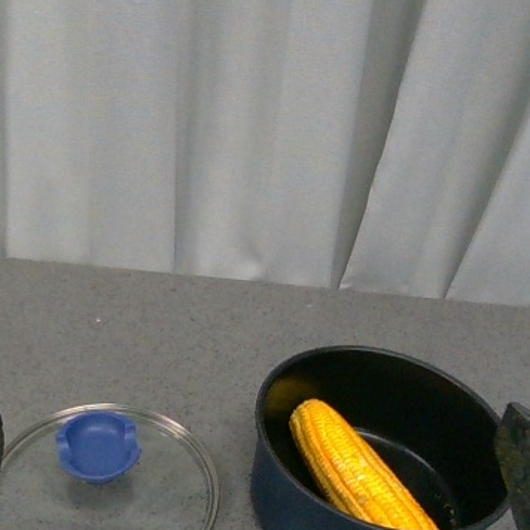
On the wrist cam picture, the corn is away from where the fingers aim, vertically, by 8.5 in down.
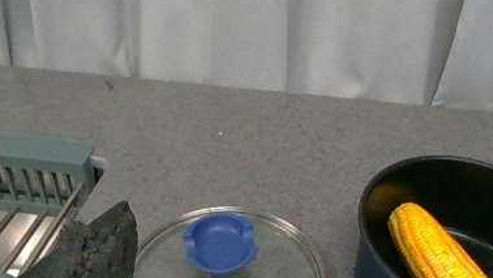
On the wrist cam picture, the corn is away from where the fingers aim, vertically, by 8.5 in down.
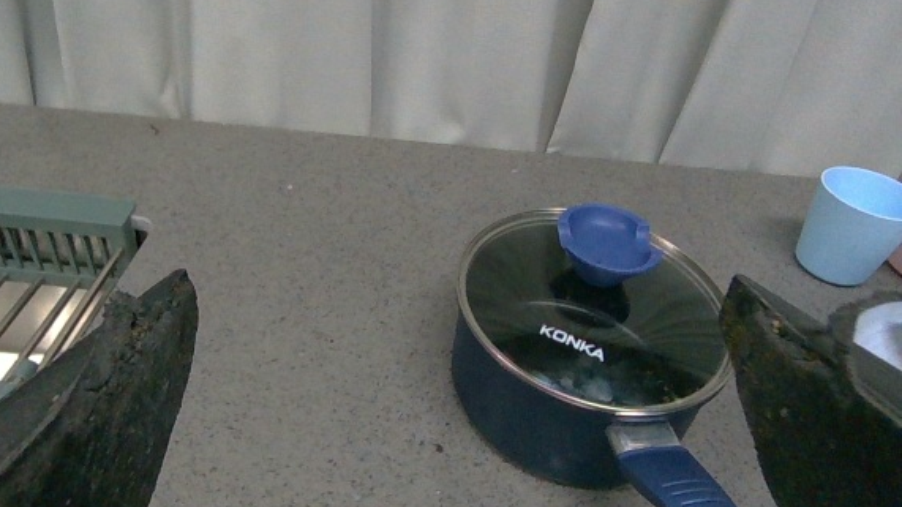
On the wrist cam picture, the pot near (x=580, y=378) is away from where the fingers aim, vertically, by 7.5 in down.
